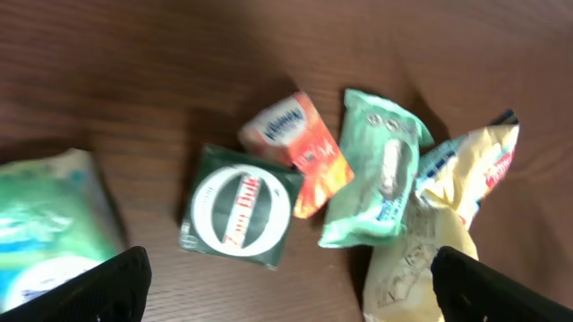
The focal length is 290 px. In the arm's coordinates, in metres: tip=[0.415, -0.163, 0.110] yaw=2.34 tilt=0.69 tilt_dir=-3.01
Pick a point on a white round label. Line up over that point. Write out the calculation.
White round label: at (238, 207)
Going straight down, the gripper lands at: (225, 230)
Error right in the picture ~ 0.006 m
Error up in the picture ~ 0.012 m
Picture right, in the arm's axes = (cos(yaw), sin(yaw)) = (cos(2.34), sin(2.34)) = (-0.696, 0.718)
Picture up, in the arm's axes = (-sin(yaw), cos(yaw)) = (-0.718, -0.696)
Move = error right * picture right + error up * picture up = 0.006 * (-0.696, 0.718) + 0.012 * (-0.718, -0.696) = (-0.013, -0.004) m
Target = tip + move = (0.415, -0.163) + (-0.013, -0.004) = (0.402, -0.167) m
Length of the move = sqrt((-0.013)**2 + (-0.004)**2) = 0.014 m
Lined up already (within 0.02 m)? 0.014 < 0.02, so yes
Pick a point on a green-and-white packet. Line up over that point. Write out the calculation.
Green-and-white packet: at (45, 233)
Going straight down, the gripper lands at: (225, 230)
Error right in the picture ~ -0.081 m
Error up in the picture ~ 0.002 m
Picture right, in the arm's axes = (cos(yaw), sin(yaw)) = (cos(2.34), sin(2.34)) = (-0.696, 0.718)
Picture up, in the arm's axes = (-sin(yaw), cos(yaw)) = (-0.718, -0.696)
Move = error right * picture right + error up * picture up = -0.081 * (-0.696, 0.718) + 0.002 * (-0.718, -0.696) = (0.055, -0.060) m
Target = tip + move = (0.415, -0.163) + (0.055, -0.060) = (0.470, -0.223) m
Length of the move = sqrt(0.055**2 + (-0.060)**2) = 0.081 m
Lined up already (within 0.02 m)? 0.081 >= 0.02, so no
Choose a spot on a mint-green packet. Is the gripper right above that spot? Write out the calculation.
Mint-green packet: at (376, 170)
Going straight down, the gripper lands at: (225, 230)
Error right in the picture ~ 0.105 m
Error up in the picture ~ 0.037 m
Picture right, in the arm's axes = (cos(yaw), sin(yaw)) = (cos(2.34), sin(2.34)) = (-0.696, 0.718)
Picture up, in the arm's axes = (-sin(yaw), cos(yaw)) = (-0.718, -0.696)
Move = error right * picture right + error up * picture up = 0.105 * (-0.696, 0.718) + 0.037 * (-0.718, -0.696) = (-0.100, 0.050) m
Target = tip + move = (0.415, -0.163) + (-0.100, 0.050) = (0.315, -0.113) m
Length of the move = sqrt((-0.100)**2 + 0.050**2) = 0.112 m
Lined up (within 0.02 m)? 0.112 >= 0.02, so no
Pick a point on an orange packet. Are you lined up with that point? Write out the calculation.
Orange packet: at (300, 147)
Going straight down, the gripper lands at: (225, 230)
Error right in the picture ~ 0.048 m
Error up in the picture ~ 0.051 m
Picture right, in the arm's axes = (cos(yaw), sin(yaw)) = (cos(2.34), sin(2.34)) = (-0.696, 0.718)
Picture up, in the arm's axes = (-sin(yaw), cos(yaw)) = (-0.718, -0.696)
Move = error right * picture right + error up * picture up = 0.048 * (-0.696, 0.718) + 0.051 * (-0.718, -0.696) = (-0.070, -0.001) m
Target = tip + move = (0.415, -0.163) + (-0.070, -0.001) = (0.345, -0.164) m
Length of the move = sqrt((-0.070)**2 + (-0.001)**2) = 0.070 m
Lined up (within 0.02 m)? 0.070 >= 0.02, so no
